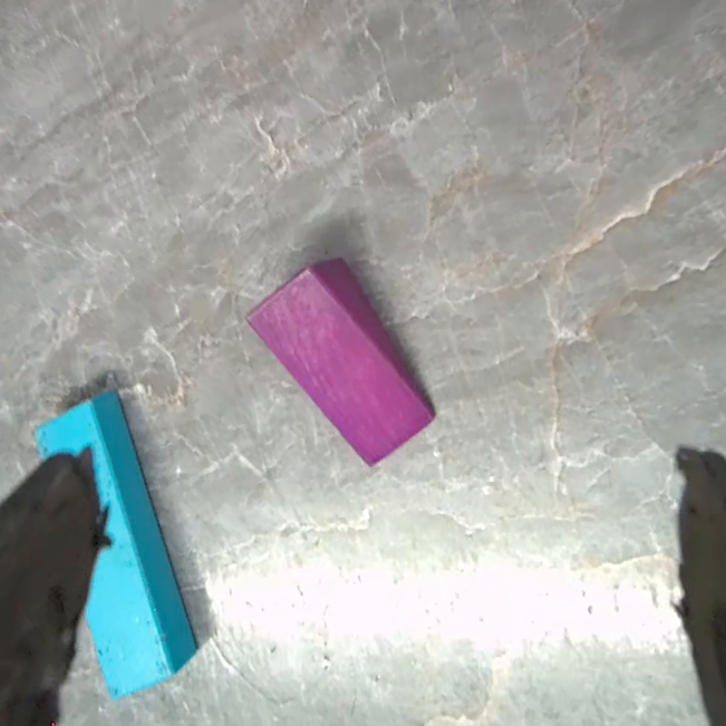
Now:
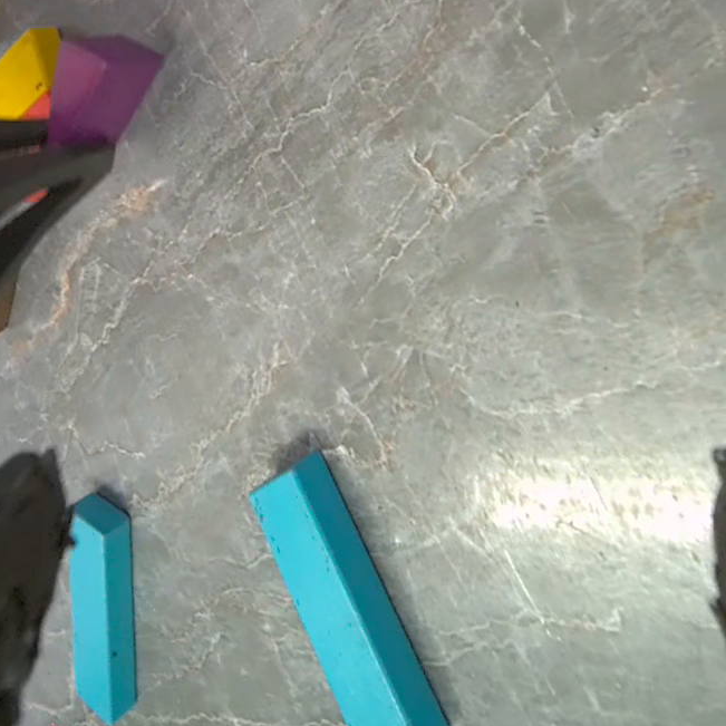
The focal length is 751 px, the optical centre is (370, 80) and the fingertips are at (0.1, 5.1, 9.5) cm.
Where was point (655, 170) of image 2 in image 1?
[448, 148]
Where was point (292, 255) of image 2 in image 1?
[126, 206]
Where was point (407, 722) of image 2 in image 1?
[162, 637]
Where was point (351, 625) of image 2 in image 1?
[122, 549]
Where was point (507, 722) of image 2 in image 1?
[255, 632]
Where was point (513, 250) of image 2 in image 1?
[330, 206]
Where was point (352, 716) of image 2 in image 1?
[106, 639]
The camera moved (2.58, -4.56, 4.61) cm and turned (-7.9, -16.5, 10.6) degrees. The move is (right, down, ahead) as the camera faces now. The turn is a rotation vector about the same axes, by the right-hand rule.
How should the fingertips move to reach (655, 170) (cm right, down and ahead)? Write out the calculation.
In image 1: (448, 148)
Lens distortion: small
Without the rotation = (448, 148) rotated by (7.9, 16.5, -10.6) degrees = (681, 7)
Shift in y = 7 - 170 = -163 px
Pixels from centre = 7 - 80 = -73 px
Depth = (focal length * move down - pixels from centre * move ahead) / shift = (751 * (-4.56) - (-73) * 4.61) / (-163) = (-3424.56 - (-336.53)) / (-163) = -3088.03 / (-163) = 18.9 cm
Right of the camera ≈ 7.2 cm
Down from the camera ≈ 2.1 cm
From the fingertips = (right, down, depth) - fingertips = (7.2, 2.1, 18.9) - (0.1, 5.1, 9.5) = (7.1, -3.0, 9.4) cm
Between the fingers? no
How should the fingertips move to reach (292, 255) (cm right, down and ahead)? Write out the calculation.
In image 1: (126, 206)
Lens distortion: small
Without the rotation = (126, 206) rotated by (7.9, 16.5, -10.6) degrees = (367, 119)
Shift in y = 119 - 255 = -136 px
Pixels from centre = 119 - 80 = 39 px
Depth = (focal length * move down - pixels from centre * move ahead) / shift = (751 * (-4.56) - 39 * 4.61) / (-136) = (-3424.56 - 179.79) / (-136) = -3604.35 / (-136) = 26.5 cm
Right of the camera ≈ -2.7 cm
Down from the camera ≈ 5.8 cm
From the fingertips = (right, down, depth) - fingertips = (-2.7, 5.8, 26.5) - (0.1, 5.1, 9.5) = (-2.8, 0.7, 17.0) cm
Between the fingers? no
